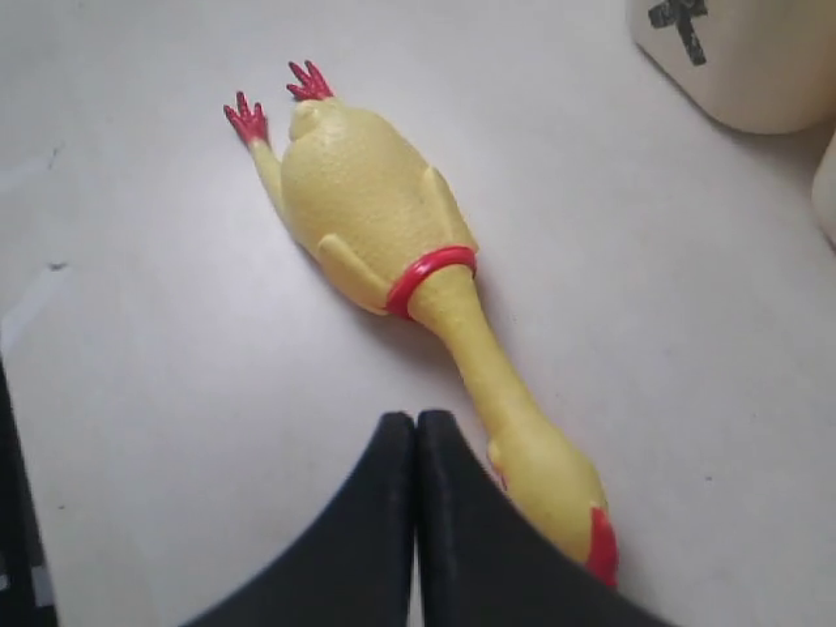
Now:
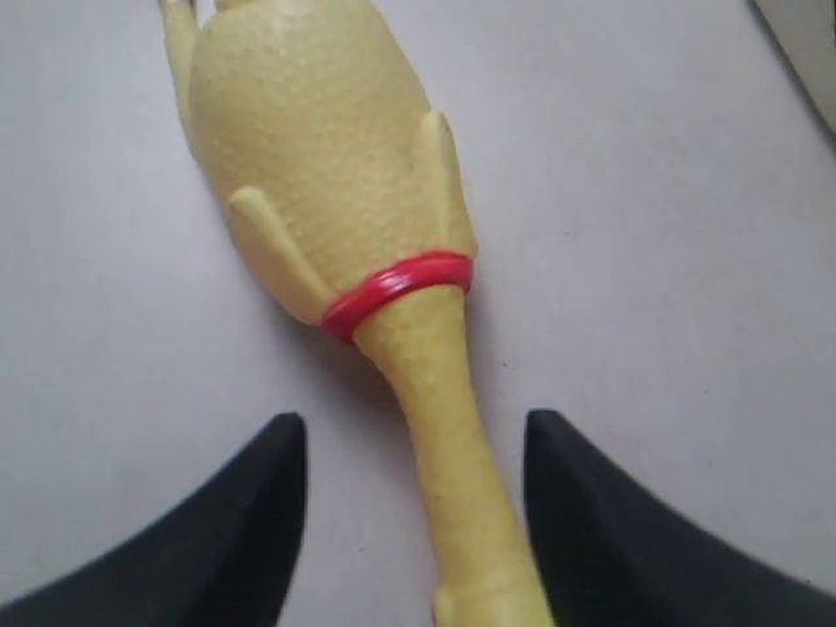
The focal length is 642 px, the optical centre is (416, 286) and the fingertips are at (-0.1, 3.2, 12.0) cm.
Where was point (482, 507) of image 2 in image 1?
[502, 385]
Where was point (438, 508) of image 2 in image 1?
[477, 391]
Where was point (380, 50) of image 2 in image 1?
[389, 139]
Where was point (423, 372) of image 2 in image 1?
[452, 316]
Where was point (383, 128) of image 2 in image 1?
[400, 182]
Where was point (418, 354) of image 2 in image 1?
[446, 306]
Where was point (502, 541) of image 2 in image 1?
[518, 401]
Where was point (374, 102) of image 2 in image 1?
[392, 169]
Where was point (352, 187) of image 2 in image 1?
[387, 219]
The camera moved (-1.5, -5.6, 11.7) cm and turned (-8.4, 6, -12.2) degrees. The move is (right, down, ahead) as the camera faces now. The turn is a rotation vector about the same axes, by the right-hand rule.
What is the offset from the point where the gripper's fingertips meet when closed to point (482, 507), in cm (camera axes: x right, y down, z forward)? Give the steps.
In image 1: (502, 385)
Lens distortion: small
Without the rotation = (502, 385) rotated by (8.4, -6, 12.2) degrees = (422, 299)
Disparity in y = 299 − 507 = -208 px
Pixels from centre = 299 − 286 = 13 px
Depth = (focal length × move down − pixels from centre × move ahead) ÷ disparity = (642 × (-5.6) − 13 × 11.7) ÷ (-208) = (-3595.2 − 152.1) ÷ (-208) = -3747.3 ÷ (-208) = 18.0 cm
Right of the camera = (x − centre x) × depth ÷ focal length = (482 − 416) × 18.0 ÷ 642 = 1.9 cm
Down from the camera = (y − centre y) × depth ÷ focal length = (507 − 286) × 18.0 ÷ 642 = 6.2 cm
Offset = (right, down, depth) − fingertips = (1.9, 6.2, 18.0) − (-0.1, 3.2, 12.0) = (2.0, 3.0, 6.0) cm
If I closed now, would that point be between the fingertips? no
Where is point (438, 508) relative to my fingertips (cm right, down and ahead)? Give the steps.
In image 1: (477, 391)
Lens distortion: small
Without the rotation = (477, 391) rotated by (8.4, -6, 12.2) degrees = (396, 300)
Disparity in y = 300 − 508 = -208 px
Pixels from centre = 300 − 286 = 14 px
Depth = (focal length × move down − pixels from centre × move ahead) ÷ disparity = (642 × (-5.6) − 14 × 11.7) ÷ (-208) = (-3595.2 − 163.8) ÷ (-208) = -3759 ÷ (-208) = 18.1 cm
Right of the camera = (x − centre x) × depth ÷ focal length = (438 − 416) × 18.1 ÷ 642 = 0.6 cm
Down from the camera = (y − centre y) × depth ÷ focal length = (508 − 286) × 18.1 ÷ 642 = 6.3 cm
Offset = (right, down, depth) − fingertips = (0.6, 6.3, 18.1) − (-0.1, 3.2, 12.0) = (0.7, 3.1, 6.1) cm
If I closed now, would that point be between the fingertips? no
